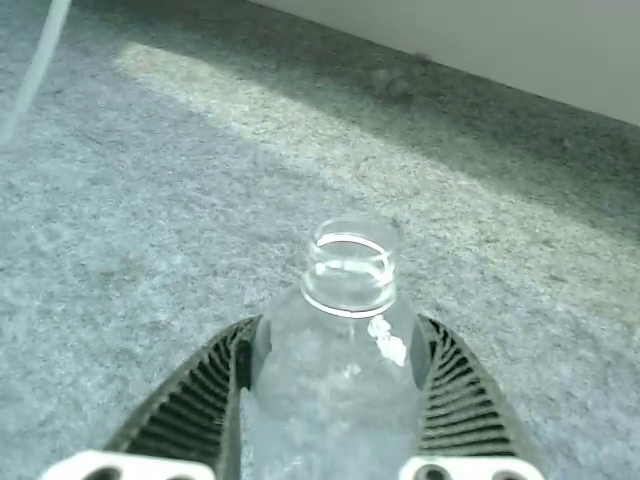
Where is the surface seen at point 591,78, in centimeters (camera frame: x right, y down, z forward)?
(21.8, -13.6, 37.9)

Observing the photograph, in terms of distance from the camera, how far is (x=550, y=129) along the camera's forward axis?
0.364m

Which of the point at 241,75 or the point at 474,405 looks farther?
the point at 241,75

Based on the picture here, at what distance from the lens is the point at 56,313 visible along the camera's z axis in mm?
215

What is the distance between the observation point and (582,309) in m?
0.234

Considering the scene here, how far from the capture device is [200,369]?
0.104m

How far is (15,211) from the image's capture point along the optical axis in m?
0.263

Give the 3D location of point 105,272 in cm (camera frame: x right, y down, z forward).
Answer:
(-11.7, 1.6, 23.4)

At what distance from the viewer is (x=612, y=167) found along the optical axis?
33.0 cm

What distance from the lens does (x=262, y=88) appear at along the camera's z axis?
389mm

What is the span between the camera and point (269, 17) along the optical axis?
51.1cm

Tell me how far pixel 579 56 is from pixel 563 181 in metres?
0.135

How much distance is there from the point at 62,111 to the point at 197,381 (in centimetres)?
32.9

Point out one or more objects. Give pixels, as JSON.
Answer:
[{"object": "bottle", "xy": [345, 331]}]

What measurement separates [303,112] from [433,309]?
20.7cm

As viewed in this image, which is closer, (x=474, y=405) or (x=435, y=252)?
(x=474, y=405)

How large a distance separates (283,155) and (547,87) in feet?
0.828

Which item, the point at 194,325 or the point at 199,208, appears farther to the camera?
the point at 199,208
